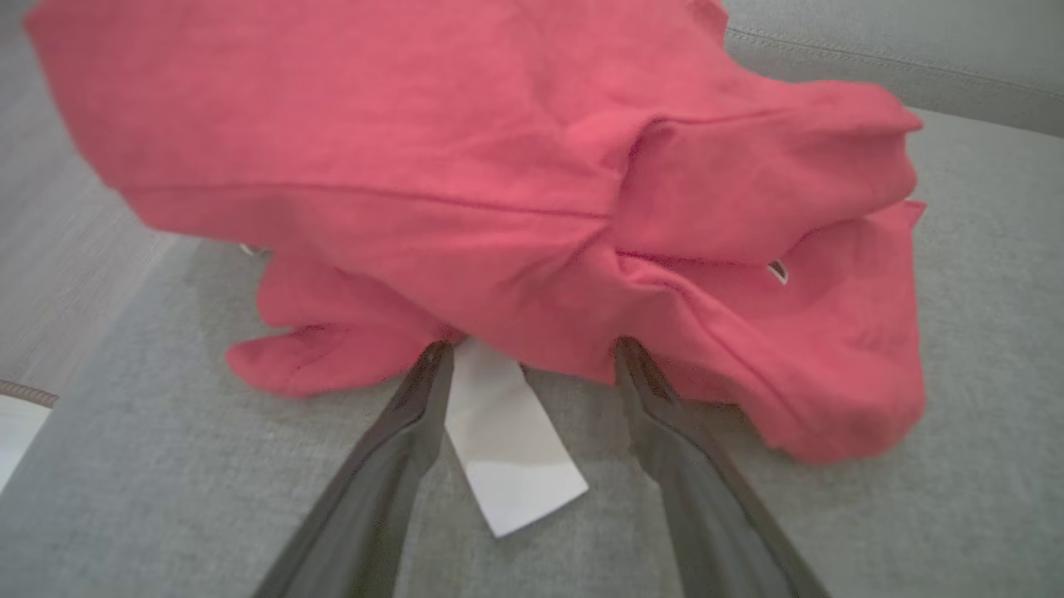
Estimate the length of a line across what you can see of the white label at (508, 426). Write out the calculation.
Physical size ~ 2.6 cm
Opposite edges: (457, 456), (543, 407)
Apparent size = sqrt((543 - 457)**2 + (456 - 407)**2) = 99 px
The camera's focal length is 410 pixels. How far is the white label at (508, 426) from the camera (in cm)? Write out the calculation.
Distance = focal length * physical size / apparent size = 410 * 2.6 / 99 = 10.8 cm
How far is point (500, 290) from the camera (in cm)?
7.9
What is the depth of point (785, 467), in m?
0.103
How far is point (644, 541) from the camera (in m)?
0.095
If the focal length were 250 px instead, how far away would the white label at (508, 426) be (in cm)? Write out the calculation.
Distance = focal length * physical size / apparent size = 250 * 2.6 / 99 = 6.6 cm
